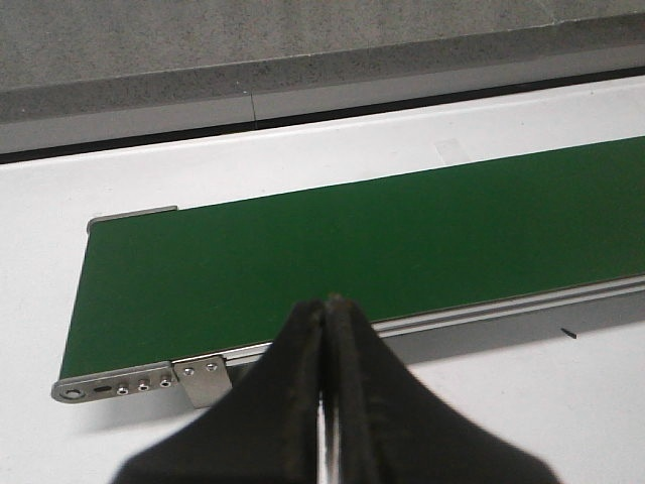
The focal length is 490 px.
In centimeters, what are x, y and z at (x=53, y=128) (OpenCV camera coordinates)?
(-32.0, -10.8, 59.3)

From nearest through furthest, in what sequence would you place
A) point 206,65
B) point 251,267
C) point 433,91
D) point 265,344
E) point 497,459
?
point 497,459, point 265,344, point 251,267, point 206,65, point 433,91

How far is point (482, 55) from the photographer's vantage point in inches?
23.76

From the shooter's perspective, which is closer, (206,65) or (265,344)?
(265,344)

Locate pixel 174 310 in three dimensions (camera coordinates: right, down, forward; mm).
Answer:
(-111, 67, 369)

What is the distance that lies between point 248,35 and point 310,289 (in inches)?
14.62

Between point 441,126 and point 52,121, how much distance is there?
18.41 inches

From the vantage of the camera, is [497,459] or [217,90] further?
[217,90]

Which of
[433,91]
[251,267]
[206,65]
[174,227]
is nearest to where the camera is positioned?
[251,267]

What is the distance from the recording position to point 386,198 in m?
0.44

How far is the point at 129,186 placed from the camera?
0.57 meters

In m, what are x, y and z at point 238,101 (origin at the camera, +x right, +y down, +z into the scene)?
(-0.103, -0.144, 0.602)

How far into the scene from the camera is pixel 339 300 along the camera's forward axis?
0.11 meters

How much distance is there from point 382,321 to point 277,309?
0.08m

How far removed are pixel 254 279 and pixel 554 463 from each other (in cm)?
25.1

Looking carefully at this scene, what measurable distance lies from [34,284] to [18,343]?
6.4 cm

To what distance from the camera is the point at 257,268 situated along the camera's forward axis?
0.39m

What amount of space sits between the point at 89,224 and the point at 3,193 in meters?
0.21

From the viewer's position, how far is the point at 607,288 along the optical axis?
0.37 meters

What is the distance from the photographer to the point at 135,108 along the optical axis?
587 mm

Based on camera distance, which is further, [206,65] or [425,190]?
[206,65]

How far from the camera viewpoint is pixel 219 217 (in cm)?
43.5

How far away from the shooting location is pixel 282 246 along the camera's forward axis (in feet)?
1.34
